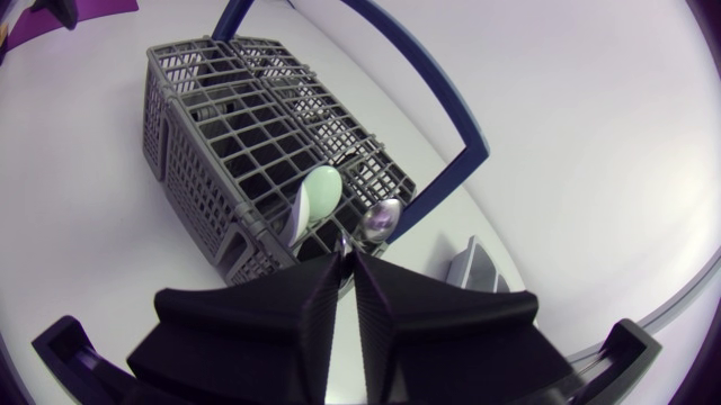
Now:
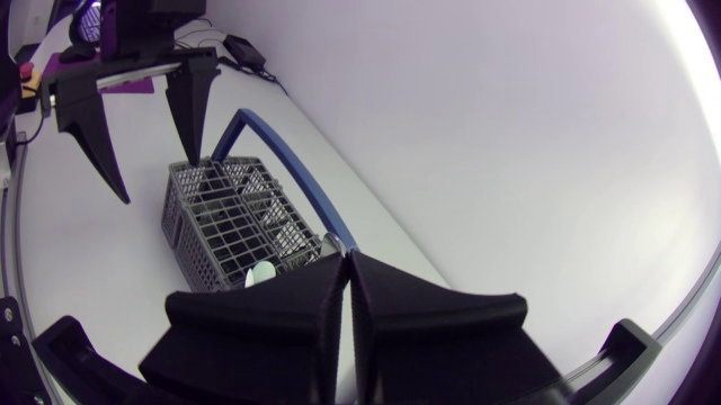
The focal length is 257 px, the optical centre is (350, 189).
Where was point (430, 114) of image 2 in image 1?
[463, 21]
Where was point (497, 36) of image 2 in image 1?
out of view
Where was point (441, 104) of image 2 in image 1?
[474, 11]
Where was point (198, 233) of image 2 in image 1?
[196, 137]
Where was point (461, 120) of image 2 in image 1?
[498, 30]
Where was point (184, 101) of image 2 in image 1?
moved
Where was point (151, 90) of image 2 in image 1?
[136, 9]
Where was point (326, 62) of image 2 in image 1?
out of view
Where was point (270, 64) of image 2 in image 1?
out of view
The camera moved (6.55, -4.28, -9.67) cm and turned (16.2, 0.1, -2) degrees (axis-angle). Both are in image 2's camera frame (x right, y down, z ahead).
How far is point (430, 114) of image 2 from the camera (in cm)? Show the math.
Same point in image 1: (463, 21)
Lens distortion: too large to triangulate
Estimated depth ≈ 69.4 cm
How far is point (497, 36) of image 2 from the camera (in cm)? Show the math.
Same point in image 1: out of view, so can't triangulate
Estimated depth ≈ 54.2 cm
